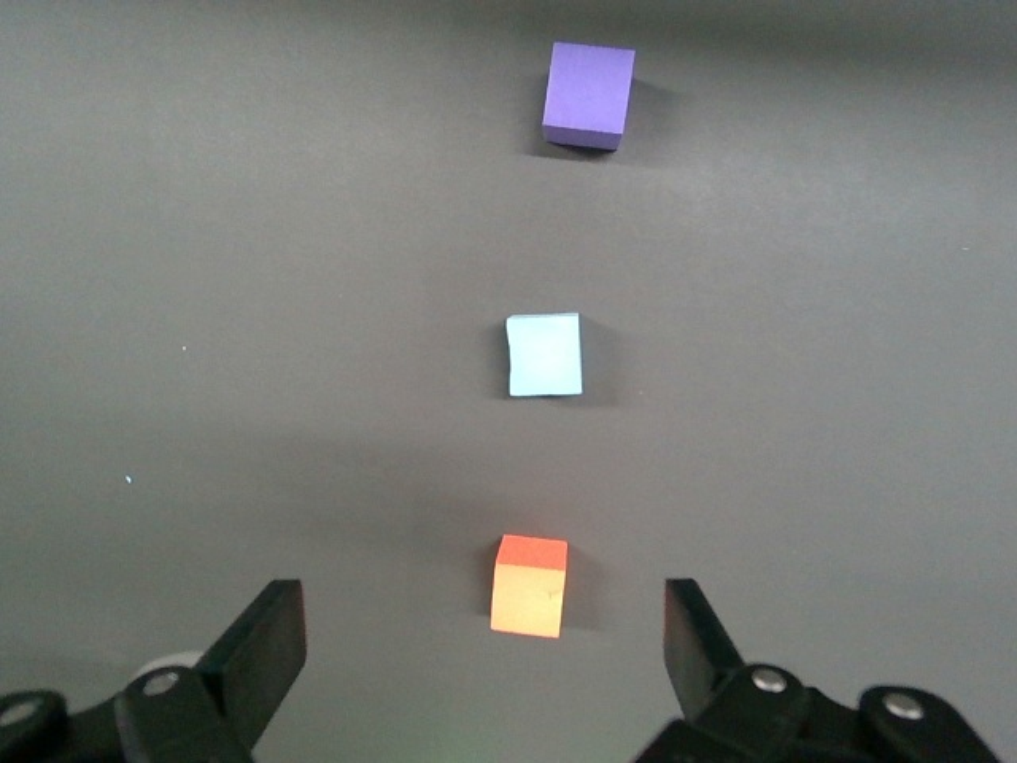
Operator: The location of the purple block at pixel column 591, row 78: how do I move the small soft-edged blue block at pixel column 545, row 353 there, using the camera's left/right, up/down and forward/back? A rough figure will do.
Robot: 1 in to the right; 8 in up; 3 in back.
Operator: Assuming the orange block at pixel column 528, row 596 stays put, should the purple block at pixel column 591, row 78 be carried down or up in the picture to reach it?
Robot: Down.
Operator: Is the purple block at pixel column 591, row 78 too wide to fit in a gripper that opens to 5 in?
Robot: No.
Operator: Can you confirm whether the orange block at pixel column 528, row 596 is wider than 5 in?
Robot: No.
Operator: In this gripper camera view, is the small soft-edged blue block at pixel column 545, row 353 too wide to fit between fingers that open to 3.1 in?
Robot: No.
